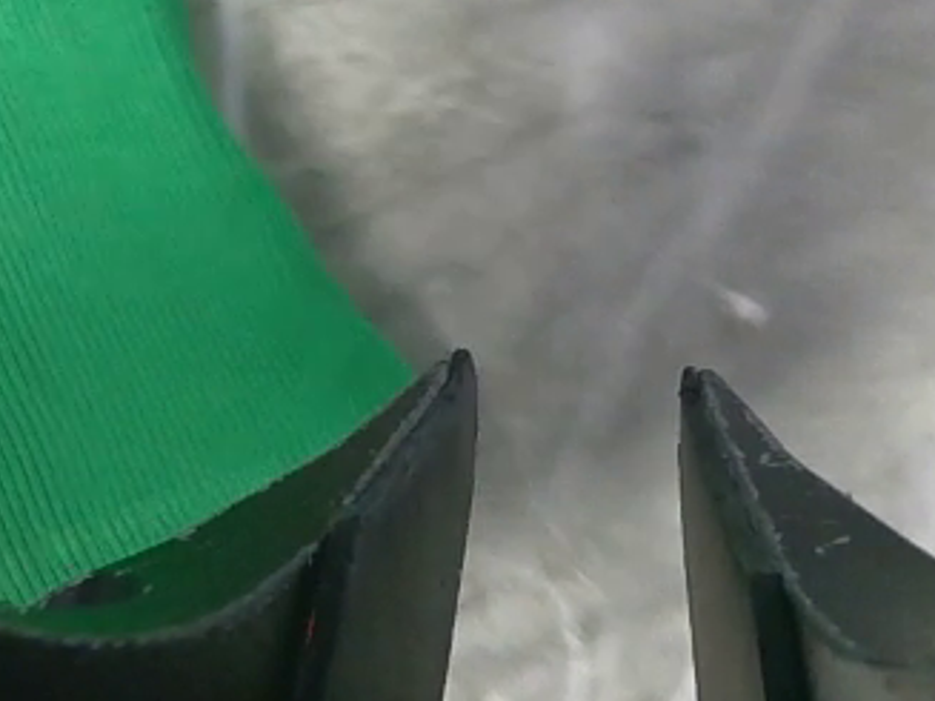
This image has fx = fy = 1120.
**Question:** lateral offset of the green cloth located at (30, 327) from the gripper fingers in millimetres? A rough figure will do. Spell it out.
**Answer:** Left seventy-five millimetres.

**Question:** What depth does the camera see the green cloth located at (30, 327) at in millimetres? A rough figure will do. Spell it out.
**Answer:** One hundred fifty-two millimetres.

